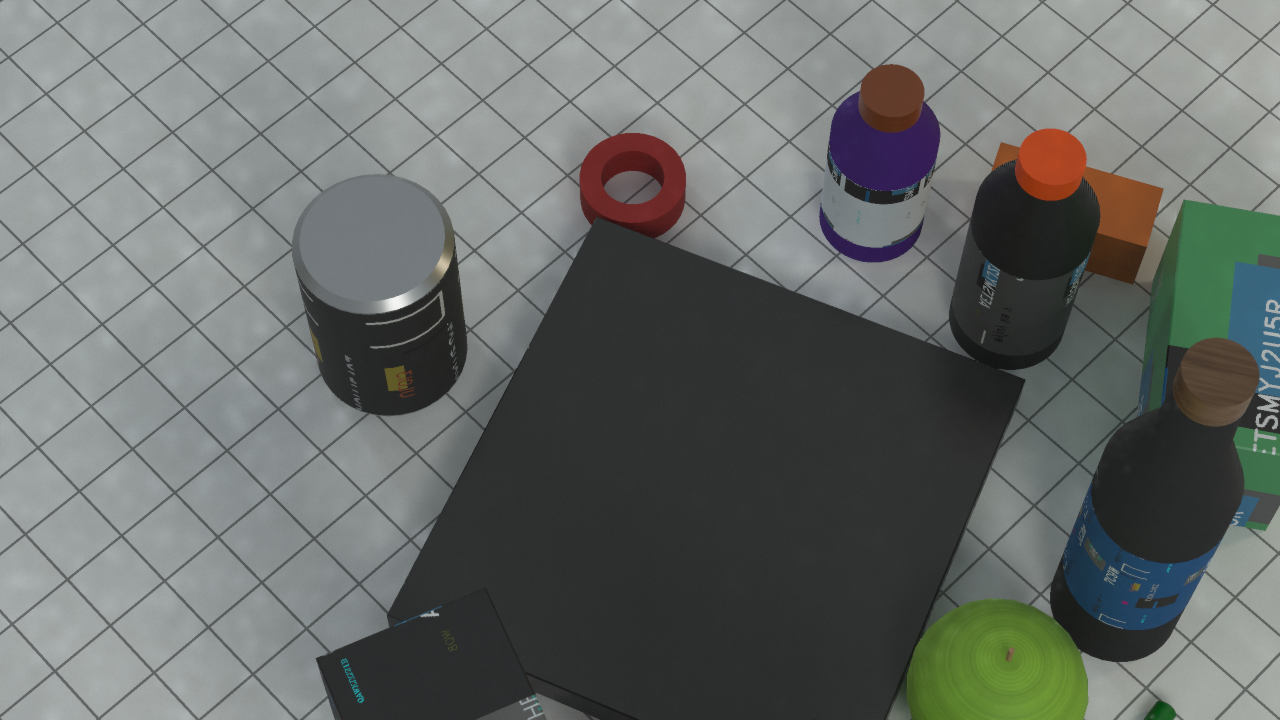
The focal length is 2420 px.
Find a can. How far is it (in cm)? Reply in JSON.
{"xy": [382, 293], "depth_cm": 108.4}
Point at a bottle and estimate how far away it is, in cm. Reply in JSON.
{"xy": [879, 167], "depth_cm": 114.8}
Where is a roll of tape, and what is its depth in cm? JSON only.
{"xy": [639, 159], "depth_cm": 123.5}
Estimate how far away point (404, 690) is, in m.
0.909
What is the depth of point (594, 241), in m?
1.201
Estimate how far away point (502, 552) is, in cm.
112.2
